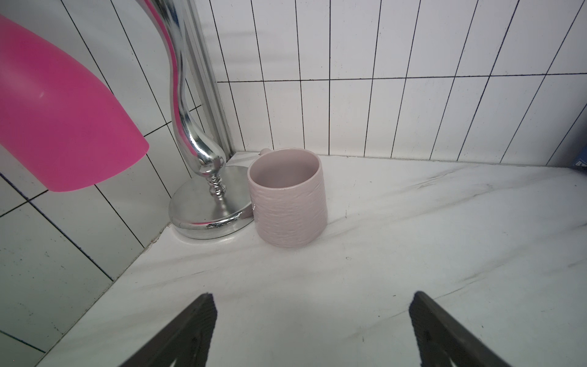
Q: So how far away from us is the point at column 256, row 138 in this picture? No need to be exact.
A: Roughly 49 cm from the viewpoint.
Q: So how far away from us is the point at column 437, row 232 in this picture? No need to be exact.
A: Roughly 26 cm from the viewpoint.
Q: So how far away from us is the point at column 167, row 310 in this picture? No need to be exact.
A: Roughly 20 cm from the viewpoint.
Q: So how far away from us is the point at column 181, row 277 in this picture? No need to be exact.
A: Roughly 23 cm from the viewpoint.
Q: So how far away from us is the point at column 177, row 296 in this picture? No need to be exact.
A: Roughly 21 cm from the viewpoint.
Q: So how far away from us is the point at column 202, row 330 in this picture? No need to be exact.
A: Roughly 8 cm from the viewpoint.
